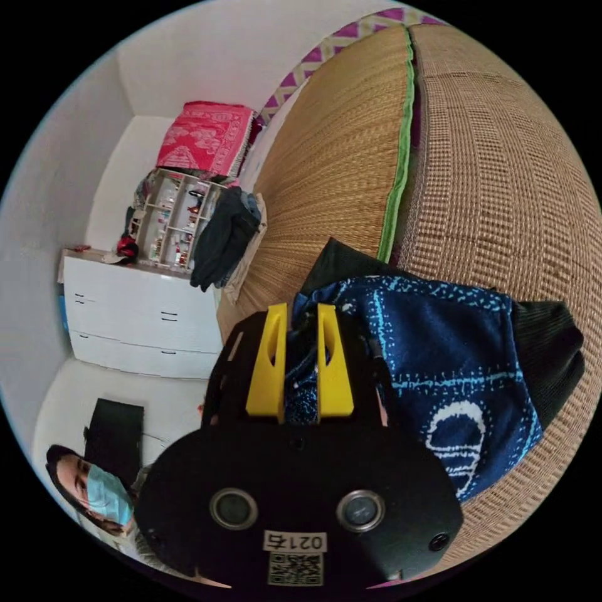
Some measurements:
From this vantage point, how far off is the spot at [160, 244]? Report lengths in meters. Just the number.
2.17
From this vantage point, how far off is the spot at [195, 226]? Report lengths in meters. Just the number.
2.24
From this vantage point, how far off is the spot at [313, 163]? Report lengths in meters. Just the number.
0.43
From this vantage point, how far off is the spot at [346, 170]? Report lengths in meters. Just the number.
0.31
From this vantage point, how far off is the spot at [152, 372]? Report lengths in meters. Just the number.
2.20
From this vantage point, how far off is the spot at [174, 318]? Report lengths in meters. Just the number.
2.18
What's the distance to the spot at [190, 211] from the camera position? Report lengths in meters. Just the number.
2.17
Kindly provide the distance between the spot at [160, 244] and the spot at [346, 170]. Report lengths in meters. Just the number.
3.10
